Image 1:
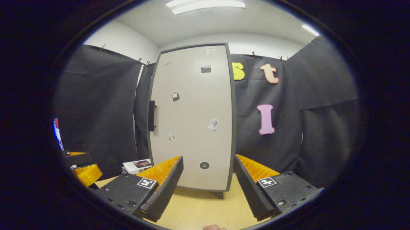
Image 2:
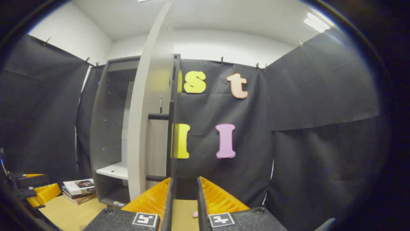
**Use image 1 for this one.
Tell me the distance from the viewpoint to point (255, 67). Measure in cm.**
Roughly 92 centimetres from the viewpoint.

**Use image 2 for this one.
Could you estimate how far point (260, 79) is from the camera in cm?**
It's 119 centimetres away.

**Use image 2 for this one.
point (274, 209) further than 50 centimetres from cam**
Yes

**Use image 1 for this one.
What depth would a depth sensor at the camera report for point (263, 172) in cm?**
9 centimetres.

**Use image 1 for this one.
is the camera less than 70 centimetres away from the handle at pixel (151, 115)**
Yes

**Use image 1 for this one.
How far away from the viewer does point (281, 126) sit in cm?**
Around 79 centimetres.

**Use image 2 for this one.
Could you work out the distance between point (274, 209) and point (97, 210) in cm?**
Straight line: 131 centimetres.

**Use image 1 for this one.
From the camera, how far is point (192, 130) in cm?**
Roughly 40 centimetres from the viewpoint.

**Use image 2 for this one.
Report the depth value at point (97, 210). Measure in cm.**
That's 35 centimetres.

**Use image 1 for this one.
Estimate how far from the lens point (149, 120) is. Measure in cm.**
Point (149, 120) sits about 40 centimetres away.

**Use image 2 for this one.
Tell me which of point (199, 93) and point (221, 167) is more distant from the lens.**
Point (199, 93), I'd say.

